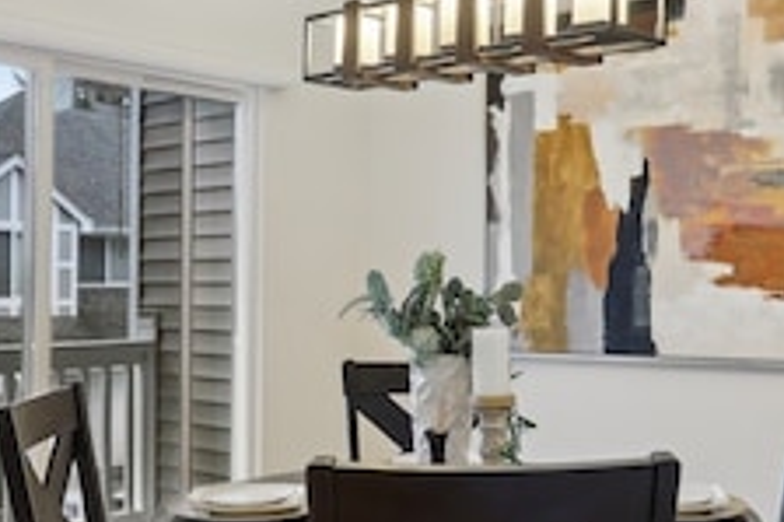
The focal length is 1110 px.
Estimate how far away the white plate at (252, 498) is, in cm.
227.2
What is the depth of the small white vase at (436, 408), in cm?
246.5
